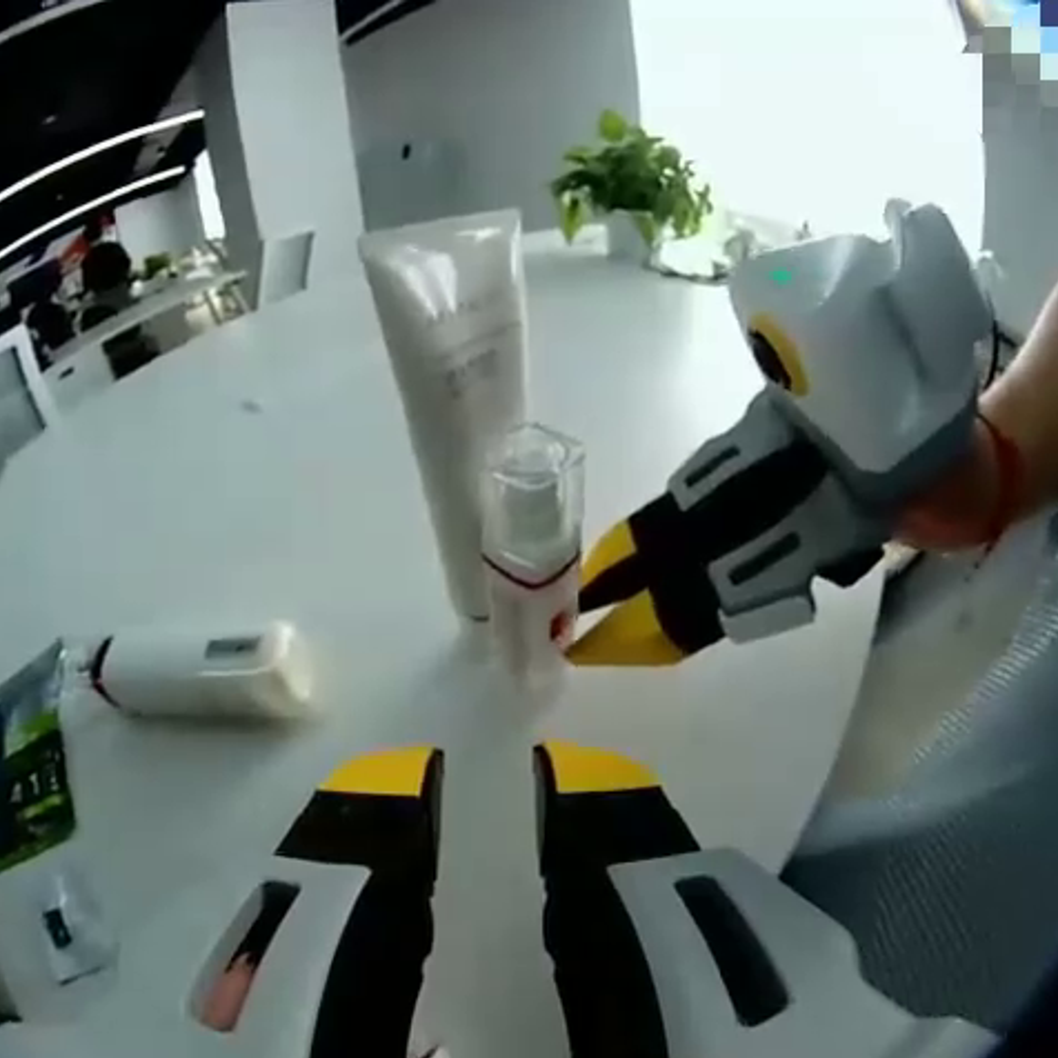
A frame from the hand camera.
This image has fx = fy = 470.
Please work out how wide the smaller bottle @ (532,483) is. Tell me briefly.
Just about 3.1 centimetres.
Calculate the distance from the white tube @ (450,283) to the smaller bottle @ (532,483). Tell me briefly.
approx 6.1 centimetres
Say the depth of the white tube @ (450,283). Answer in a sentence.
That's 11.8 centimetres.
